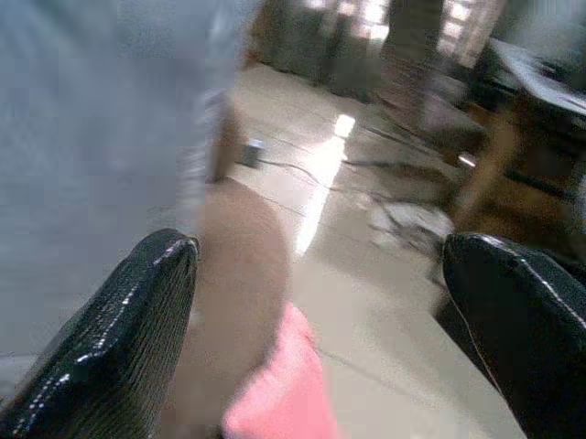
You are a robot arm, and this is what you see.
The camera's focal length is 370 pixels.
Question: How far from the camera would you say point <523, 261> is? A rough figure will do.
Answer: 75 mm

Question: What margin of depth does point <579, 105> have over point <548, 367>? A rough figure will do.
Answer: 842 mm

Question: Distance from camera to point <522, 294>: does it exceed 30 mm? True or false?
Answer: True

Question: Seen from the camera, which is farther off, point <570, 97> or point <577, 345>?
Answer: Point <570, 97>

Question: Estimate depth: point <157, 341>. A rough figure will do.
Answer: 72 mm

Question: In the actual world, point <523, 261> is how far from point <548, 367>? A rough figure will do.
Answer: 20 mm

